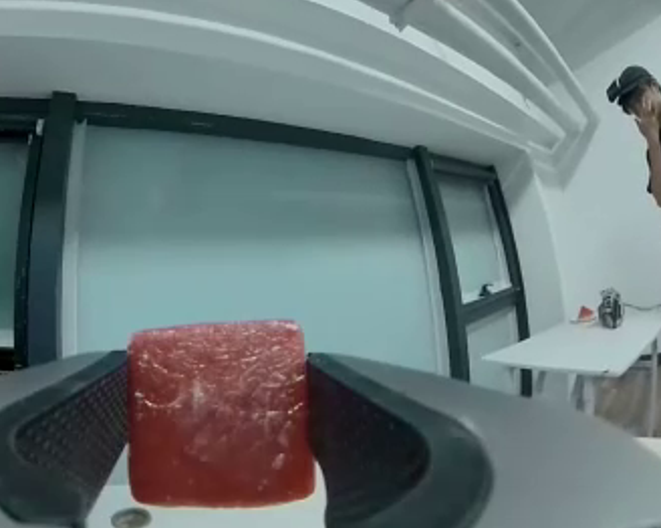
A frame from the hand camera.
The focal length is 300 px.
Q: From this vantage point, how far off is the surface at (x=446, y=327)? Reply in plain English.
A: Depth: 162.6 centimetres.
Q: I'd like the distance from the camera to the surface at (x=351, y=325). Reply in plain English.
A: The depth is 126.8 centimetres.
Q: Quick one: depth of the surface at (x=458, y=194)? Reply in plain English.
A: The camera is 194.3 centimetres from the surface at (x=458, y=194).
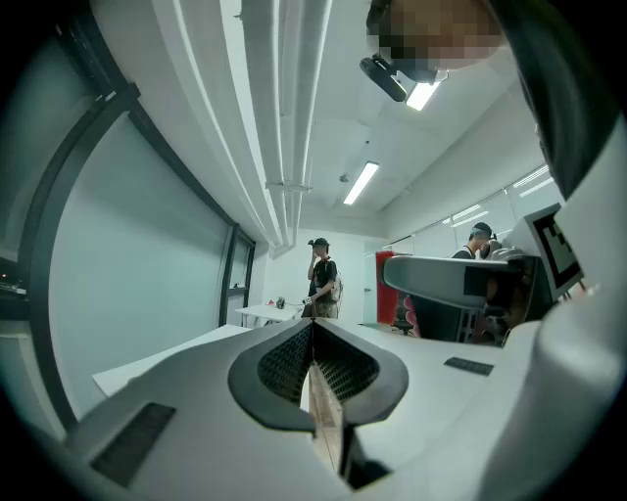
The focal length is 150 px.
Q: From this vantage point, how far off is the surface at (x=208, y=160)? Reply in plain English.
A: Depth: 69.9 centimetres.
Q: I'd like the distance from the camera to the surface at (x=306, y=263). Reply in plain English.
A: The depth is 377.4 centimetres.
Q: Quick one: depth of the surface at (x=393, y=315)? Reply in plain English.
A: The camera is 12.9 centimetres from the surface at (x=393, y=315).
